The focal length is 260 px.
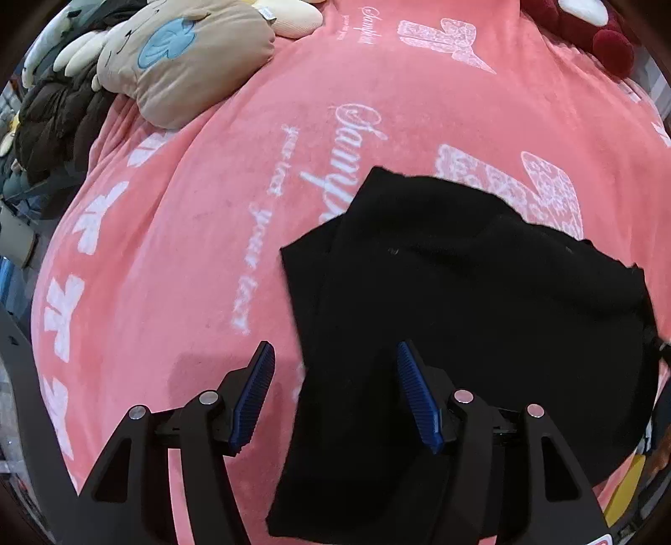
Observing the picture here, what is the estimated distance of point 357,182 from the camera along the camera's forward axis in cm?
18.5

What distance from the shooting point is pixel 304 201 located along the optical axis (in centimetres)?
18.3

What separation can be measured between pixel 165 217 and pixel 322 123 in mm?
175

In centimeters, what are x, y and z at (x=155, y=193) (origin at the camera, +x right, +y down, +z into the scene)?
(-21.2, -10.4, 23.6)

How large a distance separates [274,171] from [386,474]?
8.94 inches

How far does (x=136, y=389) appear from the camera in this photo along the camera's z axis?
144 mm

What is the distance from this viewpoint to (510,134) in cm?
21.6

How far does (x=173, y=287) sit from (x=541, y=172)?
0.36m

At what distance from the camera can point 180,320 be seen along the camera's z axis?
15.5 cm

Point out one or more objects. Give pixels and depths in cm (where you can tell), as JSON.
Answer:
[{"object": "dark jacket", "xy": [53, 122]}, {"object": "small black garment", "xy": [461, 301], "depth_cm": 13.9}, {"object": "tan plush cushion", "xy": [184, 63]}, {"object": "red plush", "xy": [600, 37]}, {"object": "pink blanket", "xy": [188, 250], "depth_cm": 17.5}]

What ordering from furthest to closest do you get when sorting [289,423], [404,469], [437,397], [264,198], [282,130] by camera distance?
[282,130] → [264,198] → [289,423] → [404,469] → [437,397]

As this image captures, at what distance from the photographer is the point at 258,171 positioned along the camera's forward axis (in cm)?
20.1

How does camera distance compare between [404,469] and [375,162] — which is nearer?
[404,469]

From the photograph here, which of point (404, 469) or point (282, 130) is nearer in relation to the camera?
point (404, 469)

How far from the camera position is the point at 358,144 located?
0.657 ft

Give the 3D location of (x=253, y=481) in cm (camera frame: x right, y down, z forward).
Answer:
(-5.0, 12.1, 11.6)

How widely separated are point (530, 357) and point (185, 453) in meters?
0.18

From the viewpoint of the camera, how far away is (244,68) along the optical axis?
0.26 m
